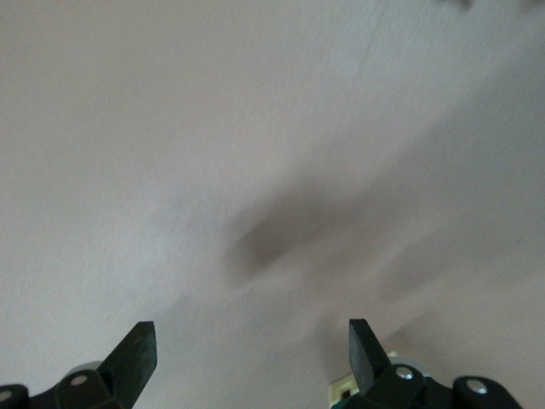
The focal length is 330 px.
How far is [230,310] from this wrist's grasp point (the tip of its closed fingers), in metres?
0.035

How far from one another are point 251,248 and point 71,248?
11.6 centimetres

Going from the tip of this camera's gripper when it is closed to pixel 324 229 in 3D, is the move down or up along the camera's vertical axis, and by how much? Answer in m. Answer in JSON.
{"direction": "up", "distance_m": 0.047}

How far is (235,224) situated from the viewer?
0.599 feet

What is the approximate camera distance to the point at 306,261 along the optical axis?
181mm

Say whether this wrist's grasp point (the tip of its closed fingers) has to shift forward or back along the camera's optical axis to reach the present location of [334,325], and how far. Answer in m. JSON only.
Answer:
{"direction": "forward", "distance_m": 0.023}

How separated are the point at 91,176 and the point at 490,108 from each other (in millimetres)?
212

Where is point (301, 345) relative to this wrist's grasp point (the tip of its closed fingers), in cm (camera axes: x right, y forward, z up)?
(2.7, 2.9, -2.2)

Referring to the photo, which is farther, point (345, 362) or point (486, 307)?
point (345, 362)

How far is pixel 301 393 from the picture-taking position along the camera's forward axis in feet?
0.655

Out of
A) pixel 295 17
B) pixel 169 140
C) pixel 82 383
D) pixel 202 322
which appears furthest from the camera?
pixel 202 322

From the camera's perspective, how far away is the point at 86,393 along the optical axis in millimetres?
96

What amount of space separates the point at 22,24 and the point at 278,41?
0.464 feet

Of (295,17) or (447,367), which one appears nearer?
(295,17)

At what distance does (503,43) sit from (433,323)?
14.0cm

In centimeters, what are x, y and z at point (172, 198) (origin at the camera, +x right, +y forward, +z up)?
(-5.7, 18.5, 0.4)

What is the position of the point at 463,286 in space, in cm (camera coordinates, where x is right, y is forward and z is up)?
(9.8, 17.0, -4.2)

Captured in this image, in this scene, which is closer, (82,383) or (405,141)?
(82,383)

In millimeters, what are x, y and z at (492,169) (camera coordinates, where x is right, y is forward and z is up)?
(104, 156, 17)

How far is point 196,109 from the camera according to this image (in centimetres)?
17.2

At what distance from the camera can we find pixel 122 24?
0.554 feet

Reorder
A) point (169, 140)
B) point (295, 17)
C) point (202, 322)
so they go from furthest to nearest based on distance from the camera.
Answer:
point (202, 322), point (169, 140), point (295, 17)

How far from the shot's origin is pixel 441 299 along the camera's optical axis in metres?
0.173

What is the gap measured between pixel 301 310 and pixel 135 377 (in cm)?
9.2

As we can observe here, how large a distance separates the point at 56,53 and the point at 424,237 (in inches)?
8.65

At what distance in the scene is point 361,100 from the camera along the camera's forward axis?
0.520 feet

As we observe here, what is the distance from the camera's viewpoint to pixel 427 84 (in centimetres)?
15.2
